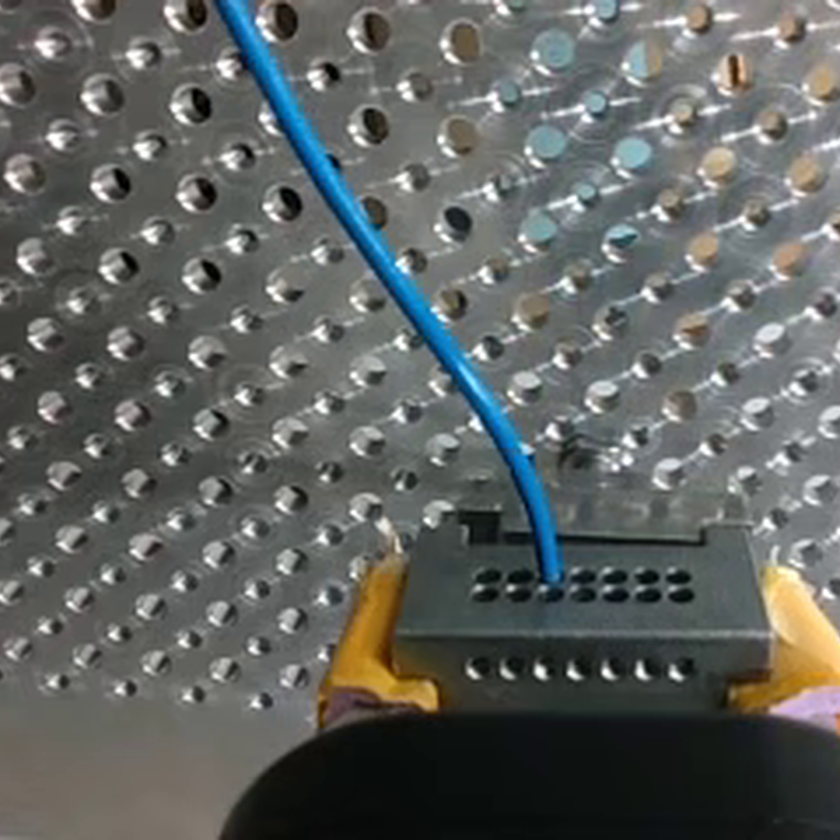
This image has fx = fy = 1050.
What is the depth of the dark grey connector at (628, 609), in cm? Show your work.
Actual size: about 4.1 cm
Edge pixels: (393, 609), (764, 609)
Size in pixels = 764 - 393 = 371 px
Depth = focal length * actual size / size in pixels = 1050 * 4.1 / 371 = 11.6 cm
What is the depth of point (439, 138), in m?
0.242
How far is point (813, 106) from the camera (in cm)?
23.7
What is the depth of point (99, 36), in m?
0.234
